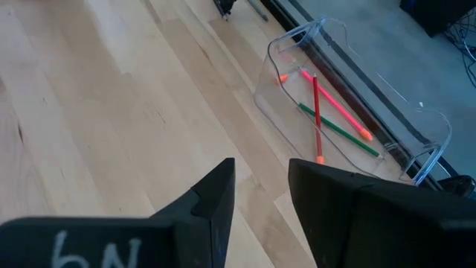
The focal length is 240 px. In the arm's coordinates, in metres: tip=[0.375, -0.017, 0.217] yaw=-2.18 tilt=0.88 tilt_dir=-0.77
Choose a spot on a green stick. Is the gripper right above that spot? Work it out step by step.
Green stick: pixel (305, 108)
Spot straight below the gripper: (212, 233)
Offset right in the picture: about 0.150 m
Offset up in the picture: about 0.208 m
Picture right, in the arm's axes = (cos(yaw), sin(yaw)) = (cos(-2.18), sin(-2.18)) = (-0.572, -0.820)
Picture up, in the arm's axes = (-sin(yaw), cos(yaw)) = (0.820, -0.572)
Move = offset right * picture right + offset up * picture up = 0.150 * (-0.572, -0.820) + 0.208 * (0.820, -0.572) = (0.085, -0.242) m
New position = tip + move = (0.375, -0.017) + (0.085, -0.242) = (0.460, -0.259) m
Length of the move = sqrt(0.085^2 + (-0.242)^2) = 0.256 m
Lined up (within 0.02 m)? 0.256 >= 0.02, so no
